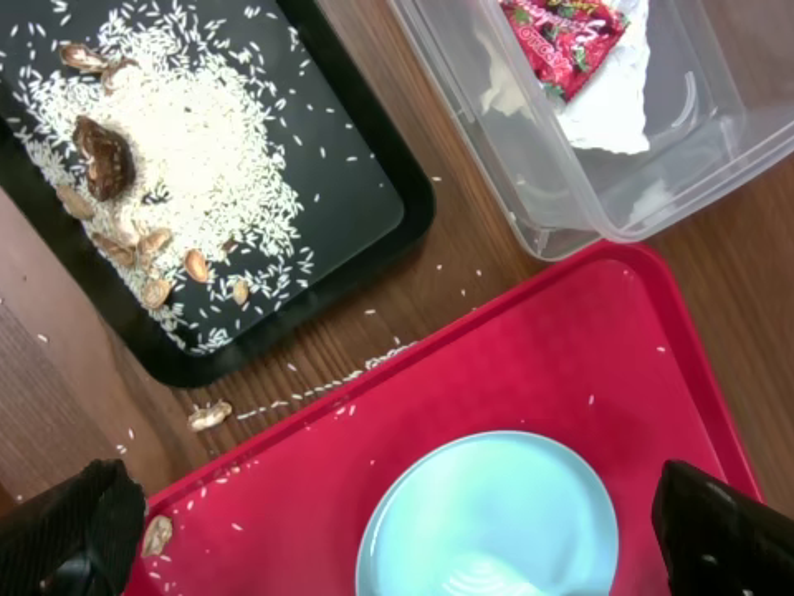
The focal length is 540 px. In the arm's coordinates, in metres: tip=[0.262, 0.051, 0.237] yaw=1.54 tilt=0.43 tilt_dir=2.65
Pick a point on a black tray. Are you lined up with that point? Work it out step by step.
Black tray: pixel (182, 370)
Going straight down, the gripper lands at: (316, 322)
Offset right in the picture ≈ -0.080 m
Offset up in the picture ≈ -0.028 m
Picture right, in the arm's axes = (cos(yaw), sin(yaw)) = (cos(1.54), sin(1.54)) = (0.031, 1.000)
Picture up, in the arm's axes = (-sin(yaw), cos(yaw)) = (-1.000, 0.031)
Move = offset right * picture right + offset up * picture up = -0.080 * (0.031, 1.000) + (-0.028) * (-1.000, 0.031) = (0.026, -0.081) m
Target = tip + move = (0.262, 0.051) + (0.026, -0.081) = (0.288, -0.030) m
Length of the move = sqrt(0.026^2 + (-0.081)^2) = 0.085 m
Lined up (within 0.02 m)? 0.085 >= 0.02, so no
